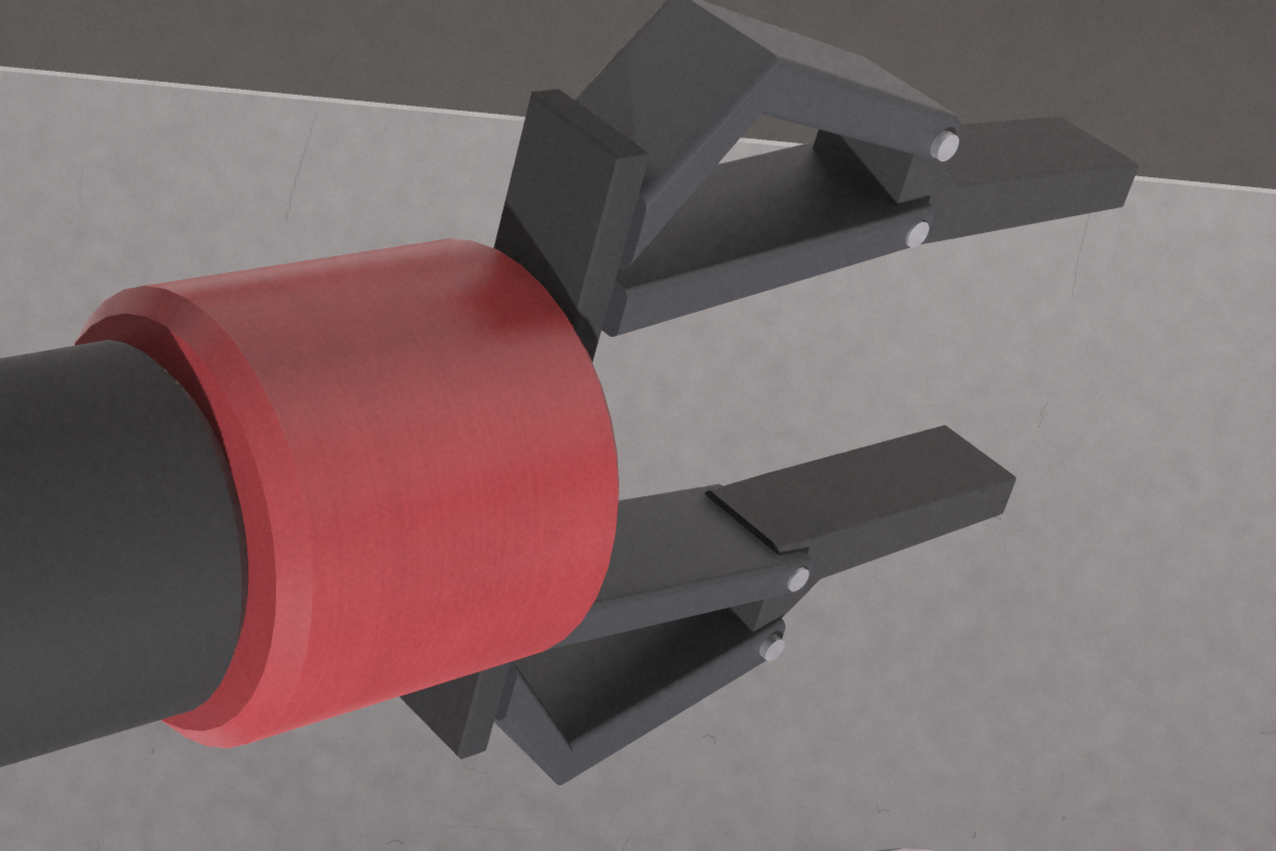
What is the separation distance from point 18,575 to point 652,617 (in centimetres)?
12.9

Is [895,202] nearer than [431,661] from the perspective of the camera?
No

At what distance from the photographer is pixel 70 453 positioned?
10.79 inches

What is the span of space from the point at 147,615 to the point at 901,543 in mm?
176

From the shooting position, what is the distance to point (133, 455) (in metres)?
0.278

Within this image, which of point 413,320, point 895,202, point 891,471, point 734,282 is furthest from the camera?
point 891,471

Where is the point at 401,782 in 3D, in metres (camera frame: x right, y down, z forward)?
(-0.066, 0.100, 0.652)

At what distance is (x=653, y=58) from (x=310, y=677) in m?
0.100

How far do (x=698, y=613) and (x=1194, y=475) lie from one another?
32.6cm

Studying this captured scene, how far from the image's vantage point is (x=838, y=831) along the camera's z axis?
649 millimetres

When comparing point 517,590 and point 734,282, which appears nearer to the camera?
point 517,590

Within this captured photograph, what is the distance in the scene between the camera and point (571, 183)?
0.319 meters

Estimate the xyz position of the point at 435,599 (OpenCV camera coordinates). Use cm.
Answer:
(-2.6, 2.2, 30.1)

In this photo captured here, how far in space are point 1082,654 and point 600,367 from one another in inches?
6.27

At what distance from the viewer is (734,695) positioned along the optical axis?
0.656m

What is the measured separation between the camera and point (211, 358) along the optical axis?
0.289 metres

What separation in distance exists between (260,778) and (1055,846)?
0.727 feet

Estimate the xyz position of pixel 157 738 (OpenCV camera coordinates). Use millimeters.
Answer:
(-135, 88, 654)

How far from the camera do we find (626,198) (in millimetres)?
316

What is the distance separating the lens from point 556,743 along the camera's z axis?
1.230 feet

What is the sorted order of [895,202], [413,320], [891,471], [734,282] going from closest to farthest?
[413,320] → [734,282] → [895,202] → [891,471]

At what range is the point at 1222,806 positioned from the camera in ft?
2.134
